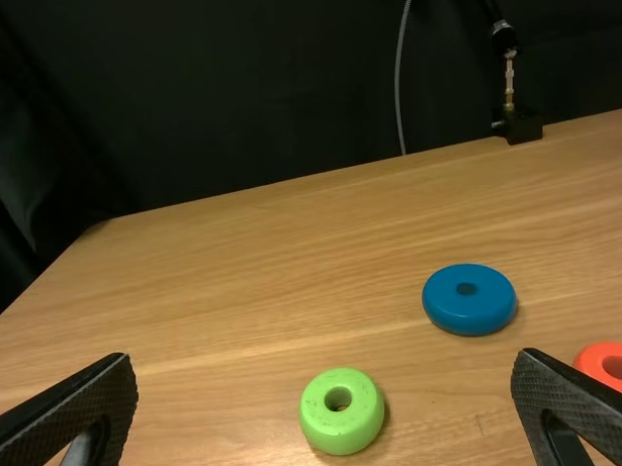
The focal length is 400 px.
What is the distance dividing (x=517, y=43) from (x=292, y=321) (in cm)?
48.8

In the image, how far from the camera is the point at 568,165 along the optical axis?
1.501ft

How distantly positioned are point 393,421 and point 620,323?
166mm

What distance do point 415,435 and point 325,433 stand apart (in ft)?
0.174

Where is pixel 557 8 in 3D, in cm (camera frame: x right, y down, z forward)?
(37.6, -34.3, 59.0)

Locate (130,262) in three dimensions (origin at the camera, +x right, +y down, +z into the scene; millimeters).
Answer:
(-225, 37, 495)

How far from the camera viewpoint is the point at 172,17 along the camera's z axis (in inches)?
23.21

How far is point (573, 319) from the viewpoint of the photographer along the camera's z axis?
0.270 meters

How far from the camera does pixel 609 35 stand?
1.987 feet

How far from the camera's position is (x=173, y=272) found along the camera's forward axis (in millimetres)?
451

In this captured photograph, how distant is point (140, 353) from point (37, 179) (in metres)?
0.332

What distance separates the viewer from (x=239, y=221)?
0.526 metres

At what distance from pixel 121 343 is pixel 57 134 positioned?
1.402ft

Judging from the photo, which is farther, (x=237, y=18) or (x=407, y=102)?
(x=407, y=102)

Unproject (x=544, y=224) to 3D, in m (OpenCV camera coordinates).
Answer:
(0.222, -0.008, 0.370)

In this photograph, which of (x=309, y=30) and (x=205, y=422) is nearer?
(x=205, y=422)

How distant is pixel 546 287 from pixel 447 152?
31.4 cm

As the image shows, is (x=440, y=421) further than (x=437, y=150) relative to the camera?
No

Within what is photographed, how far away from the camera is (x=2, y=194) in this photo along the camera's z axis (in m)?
0.517

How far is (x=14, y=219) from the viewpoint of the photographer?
0.533m

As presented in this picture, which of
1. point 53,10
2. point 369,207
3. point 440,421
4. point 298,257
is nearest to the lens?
point 440,421

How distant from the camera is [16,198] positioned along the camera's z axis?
51.7 cm

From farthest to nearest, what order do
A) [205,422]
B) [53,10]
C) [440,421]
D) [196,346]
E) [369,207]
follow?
1. [53,10]
2. [369,207]
3. [196,346]
4. [205,422]
5. [440,421]
